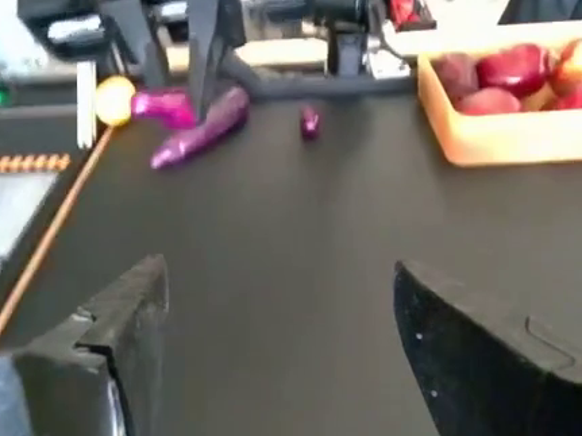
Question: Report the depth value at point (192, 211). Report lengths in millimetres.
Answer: 486 millimetres

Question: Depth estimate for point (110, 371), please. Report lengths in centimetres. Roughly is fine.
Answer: 6 centimetres

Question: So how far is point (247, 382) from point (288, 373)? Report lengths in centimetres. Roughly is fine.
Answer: 3 centimetres

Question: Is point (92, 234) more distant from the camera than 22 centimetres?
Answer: Yes

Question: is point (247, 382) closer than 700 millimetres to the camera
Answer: Yes

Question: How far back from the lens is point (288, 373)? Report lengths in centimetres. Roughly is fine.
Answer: 34 centimetres

